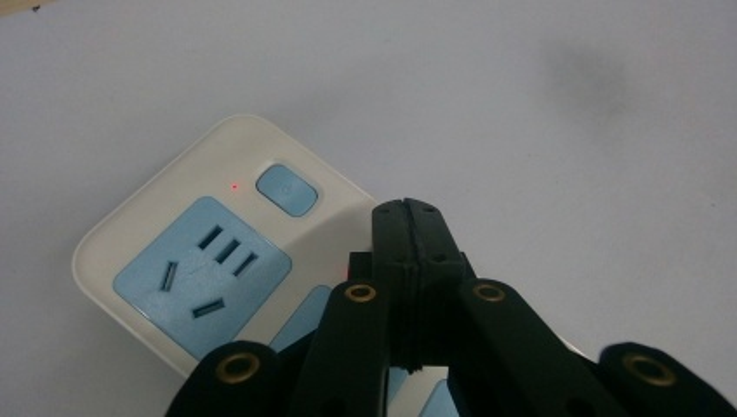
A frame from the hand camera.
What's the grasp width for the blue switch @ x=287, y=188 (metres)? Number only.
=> 0.011
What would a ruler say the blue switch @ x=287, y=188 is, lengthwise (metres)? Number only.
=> 0.018
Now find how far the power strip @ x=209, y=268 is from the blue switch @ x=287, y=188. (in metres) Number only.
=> 0.032
